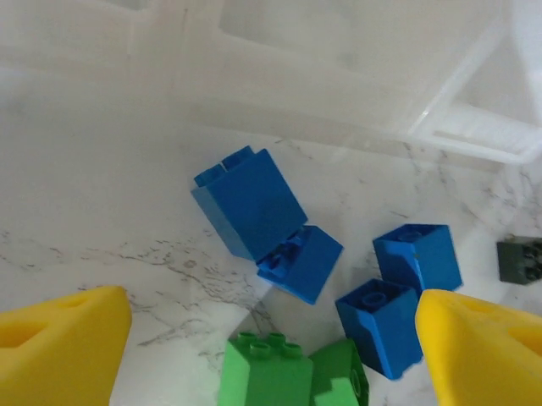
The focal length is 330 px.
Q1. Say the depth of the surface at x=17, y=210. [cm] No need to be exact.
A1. 13

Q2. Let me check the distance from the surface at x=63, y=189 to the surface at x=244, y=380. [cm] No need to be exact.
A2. 11

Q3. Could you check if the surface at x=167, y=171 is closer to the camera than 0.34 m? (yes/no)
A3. yes

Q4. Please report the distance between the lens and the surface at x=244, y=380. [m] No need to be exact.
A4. 0.14

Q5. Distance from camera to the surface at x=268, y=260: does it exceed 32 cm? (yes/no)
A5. no

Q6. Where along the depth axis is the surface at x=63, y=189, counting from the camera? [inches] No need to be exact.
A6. 5

